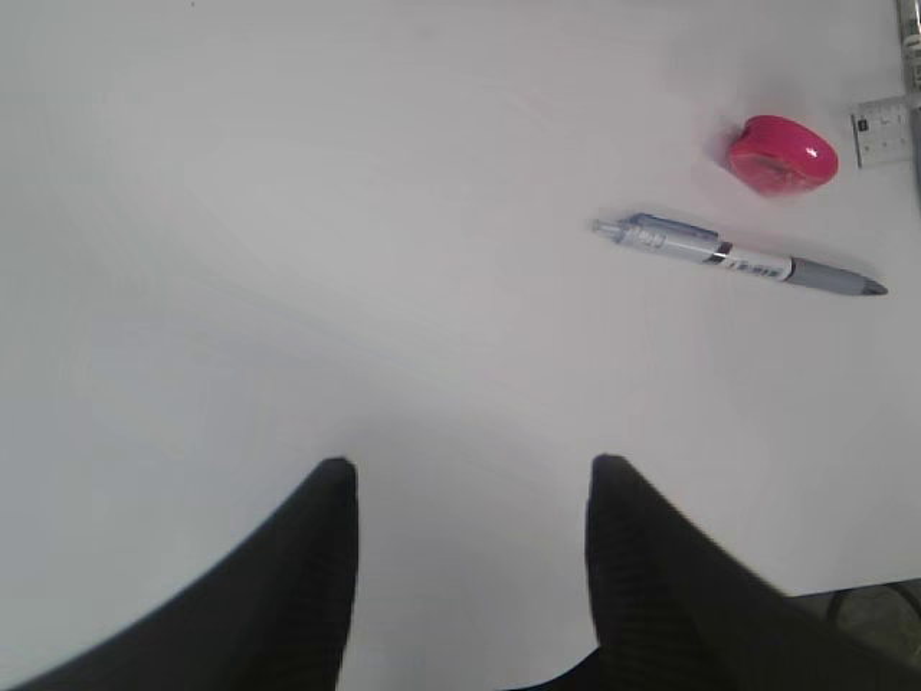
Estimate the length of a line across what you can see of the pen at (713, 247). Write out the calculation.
Real size: about 14.7 cm
Edges: (592, 220), (886, 287)
Size in the image = sqrt((886 - 592)^2 + (287 - 220)^2) = 302 px
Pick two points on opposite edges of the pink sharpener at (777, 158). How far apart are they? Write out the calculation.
Real size: about 3.6 cm
Edges: (755, 190), (802, 124)
Size in the image = sqrt((802 - 755)^2 + (190 - 124)^2) = 81 px
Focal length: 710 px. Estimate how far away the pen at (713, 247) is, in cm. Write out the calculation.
Distance from the camera = focal length * real size / size in the image = 710 * 14.7 / 302 = 34.6 cm
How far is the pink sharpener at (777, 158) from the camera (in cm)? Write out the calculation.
Distance from the camera = focal length * real size / size in the image = 710 * 3.6 / 81 = 31.6 cm
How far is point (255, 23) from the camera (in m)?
0.279
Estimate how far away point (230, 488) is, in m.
0.289
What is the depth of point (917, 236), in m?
0.346
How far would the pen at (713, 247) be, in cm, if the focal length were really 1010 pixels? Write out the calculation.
Distance from the camera = focal length * real size / size in the image = 1010 * 14.7 / 302 = 49.2 cm
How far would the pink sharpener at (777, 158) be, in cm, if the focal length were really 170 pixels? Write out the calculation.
Distance from the camera = focal length * real size / size in the image = 170 * 3.6 / 81 = 7.6 cm
